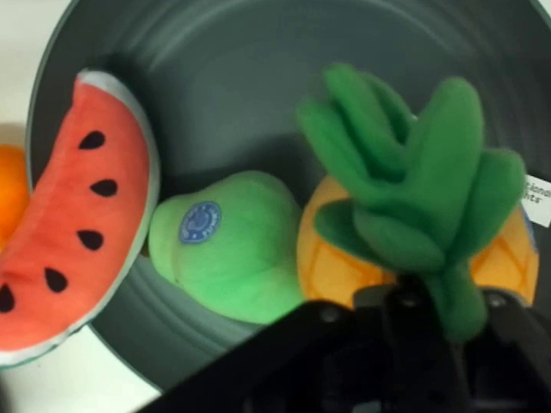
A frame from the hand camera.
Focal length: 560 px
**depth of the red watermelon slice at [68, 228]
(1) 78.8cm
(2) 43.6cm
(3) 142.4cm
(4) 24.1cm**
4

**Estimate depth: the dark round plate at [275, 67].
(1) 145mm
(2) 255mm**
2

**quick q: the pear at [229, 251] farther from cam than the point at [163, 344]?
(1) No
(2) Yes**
1

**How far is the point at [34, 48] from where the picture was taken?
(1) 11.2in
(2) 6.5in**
1

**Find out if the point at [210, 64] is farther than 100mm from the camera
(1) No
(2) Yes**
2

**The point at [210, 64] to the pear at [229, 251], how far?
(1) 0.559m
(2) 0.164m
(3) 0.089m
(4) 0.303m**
3

